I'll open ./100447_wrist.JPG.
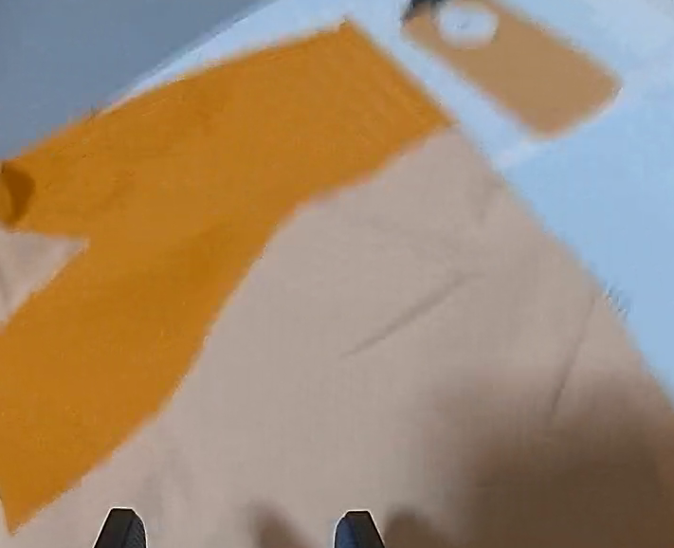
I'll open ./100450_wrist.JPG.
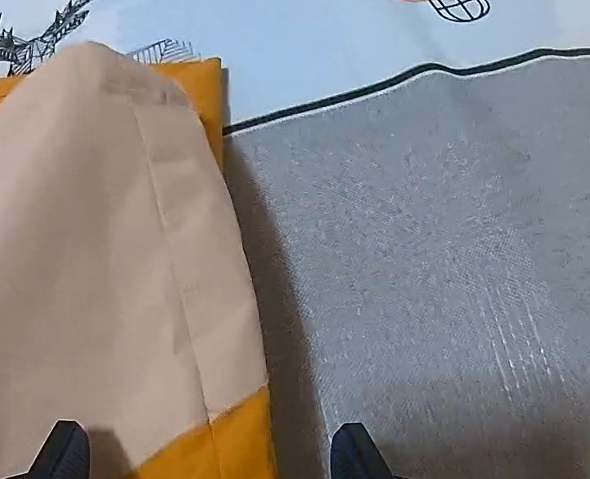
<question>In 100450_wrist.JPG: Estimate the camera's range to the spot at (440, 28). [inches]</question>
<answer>9.3 inches</answer>
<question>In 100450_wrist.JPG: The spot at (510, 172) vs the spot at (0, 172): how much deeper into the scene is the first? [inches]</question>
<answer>1.4 inches</answer>
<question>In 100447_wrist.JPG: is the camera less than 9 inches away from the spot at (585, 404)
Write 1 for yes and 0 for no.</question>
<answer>1</answer>
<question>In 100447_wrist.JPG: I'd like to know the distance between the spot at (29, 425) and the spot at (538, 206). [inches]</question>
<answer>8.7 inches</answer>
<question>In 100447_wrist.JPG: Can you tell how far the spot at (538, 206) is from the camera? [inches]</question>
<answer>8.7 inches</answer>
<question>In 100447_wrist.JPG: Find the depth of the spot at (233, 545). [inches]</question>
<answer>6.9 inches</answer>
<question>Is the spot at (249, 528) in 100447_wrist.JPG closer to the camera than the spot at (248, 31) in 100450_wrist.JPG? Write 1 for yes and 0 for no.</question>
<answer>1</answer>
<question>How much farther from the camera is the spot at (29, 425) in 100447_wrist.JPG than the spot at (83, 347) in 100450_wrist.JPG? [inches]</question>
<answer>2.7 inches</answer>
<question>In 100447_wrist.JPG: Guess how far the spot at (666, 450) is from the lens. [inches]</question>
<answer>5.9 inches</answer>
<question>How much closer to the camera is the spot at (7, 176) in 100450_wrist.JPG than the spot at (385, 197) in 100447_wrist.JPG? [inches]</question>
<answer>2.8 inches</answer>
